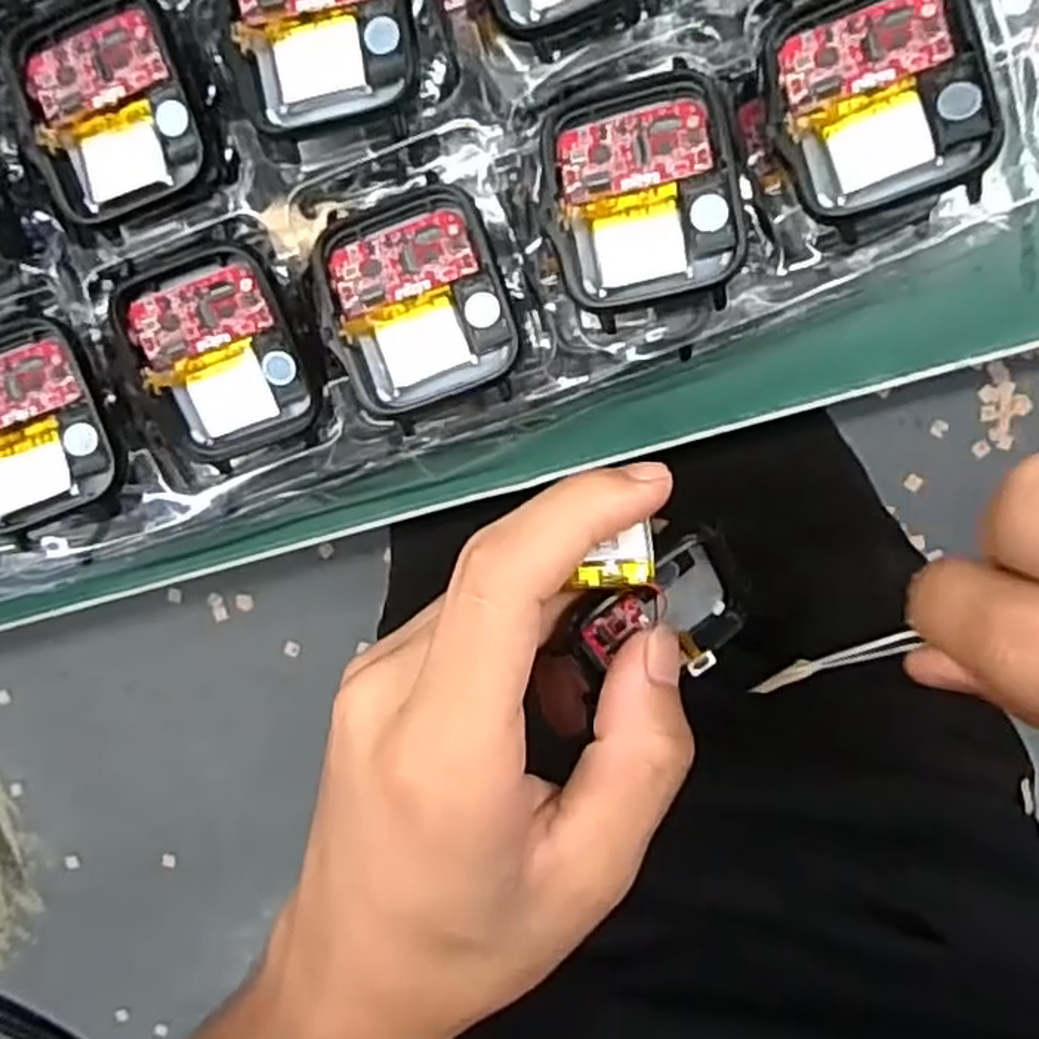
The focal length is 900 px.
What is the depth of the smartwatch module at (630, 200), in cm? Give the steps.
Opposite edges: (611, 84), (611, 333)
Actual size ≈ 5.0 cm
Apparent size = 333 - 84 = 249 px
Distance from the camera = focal length · actual size / apparent size = 900 · 5.0 / 249 = 18.1 cm
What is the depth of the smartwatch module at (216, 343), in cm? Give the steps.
Opposite edges: (167, 257), (255, 451)
Actual size ≈ 4.7 cm
Apparent size = √((255 - 167)² + (451 - 257)²) = 213 px
Distance from the camera = focal length · actual size / apparent size = 900 · 4.7 / 213 = 19.9 cm
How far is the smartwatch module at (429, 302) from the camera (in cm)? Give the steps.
Opposite edges: (375, 206), (448, 399)
Actual size ≈ 4.3 cm
Apparent size = √((448 - 375)² + (399 - 206)²) = 206 px
Distance from the camera = focal length · actual size / apparent size = 900 · 4.3 / 206 = 18.8 cm
